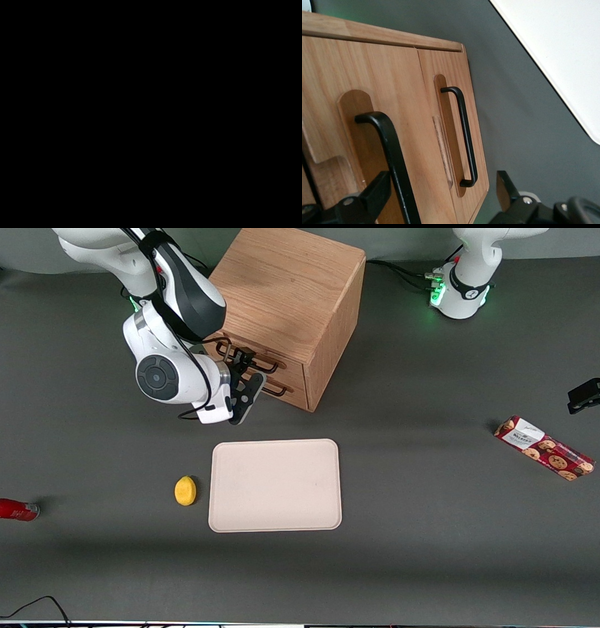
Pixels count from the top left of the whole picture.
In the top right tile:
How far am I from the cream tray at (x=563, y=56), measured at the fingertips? Distance is 28.5 cm.
